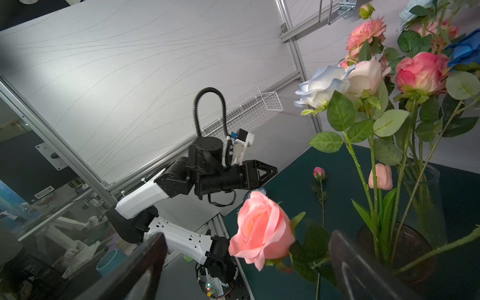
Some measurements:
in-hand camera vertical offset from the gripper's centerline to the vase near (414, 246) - 0.176m down
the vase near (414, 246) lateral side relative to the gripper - Right
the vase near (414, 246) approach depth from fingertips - 0.121m
